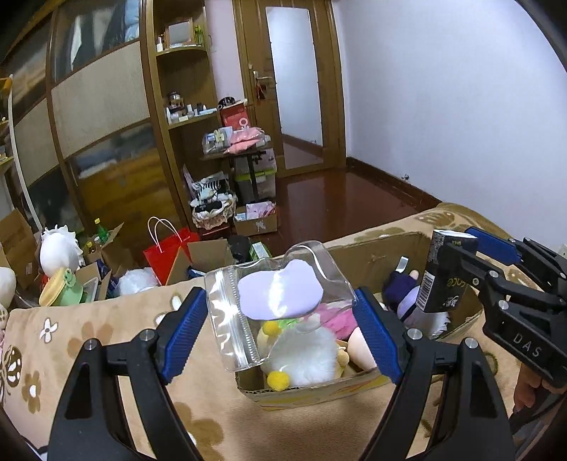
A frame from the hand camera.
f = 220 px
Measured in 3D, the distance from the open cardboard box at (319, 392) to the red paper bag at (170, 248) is 29.2 inches.
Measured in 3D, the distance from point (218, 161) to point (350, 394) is 56.0 inches.
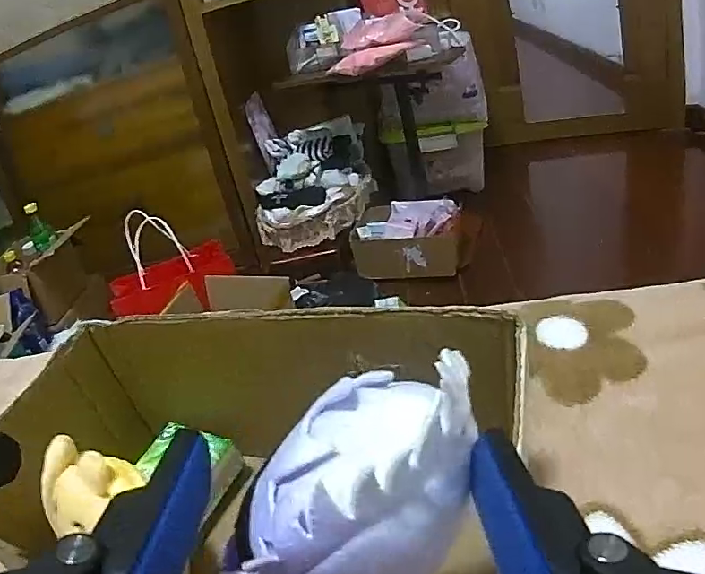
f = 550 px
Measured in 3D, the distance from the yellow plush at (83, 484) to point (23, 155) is 58.5 inches.
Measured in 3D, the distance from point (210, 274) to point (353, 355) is 28.1 inches.
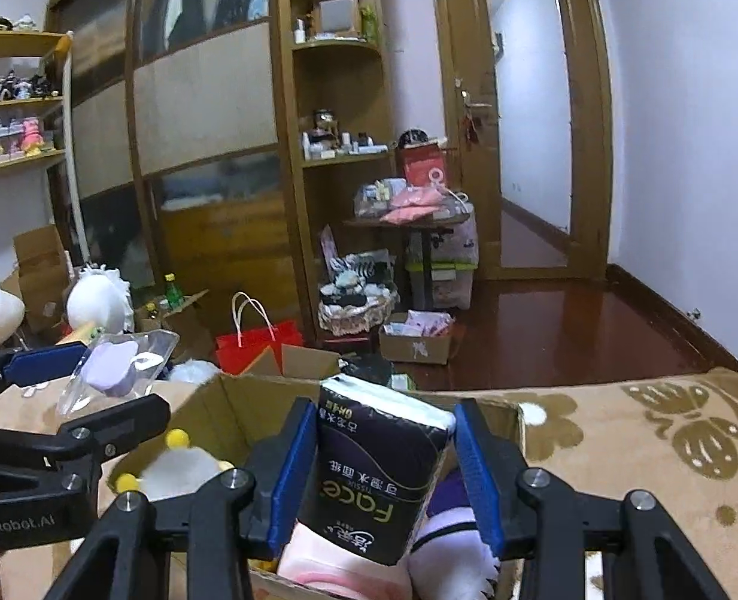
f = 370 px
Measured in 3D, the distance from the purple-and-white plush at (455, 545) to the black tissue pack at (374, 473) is 4.4 inches.
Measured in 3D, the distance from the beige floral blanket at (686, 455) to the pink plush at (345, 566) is 12.6 inches.
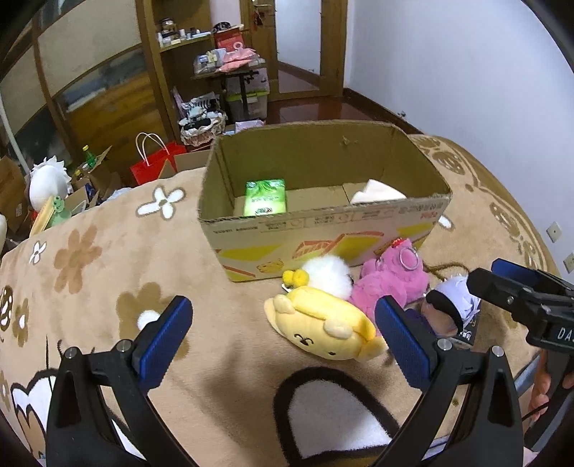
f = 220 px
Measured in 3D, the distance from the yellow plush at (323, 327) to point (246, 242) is 3.6 inches.
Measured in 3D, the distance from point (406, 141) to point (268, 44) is 67.9 inches.
